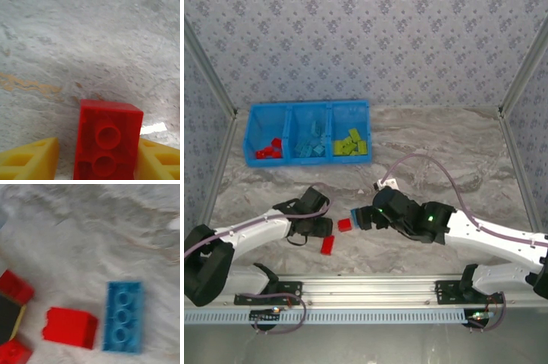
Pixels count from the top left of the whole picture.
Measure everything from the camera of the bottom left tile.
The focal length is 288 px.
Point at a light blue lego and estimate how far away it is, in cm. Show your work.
Pixel: (124, 315)
Opposite edges: (121, 352), (127, 281)
Span in the image = √((127 - 121)² + (352 - 281)²) = 71 px
Physical span ≈ 6.3 cm
Distance from the camera = focal length × physical span / span in the image = 288 × 6.3 / 71 = 25.6 cm
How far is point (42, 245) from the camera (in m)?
0.320
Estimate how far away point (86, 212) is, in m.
0.316
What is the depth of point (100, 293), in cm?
28.6
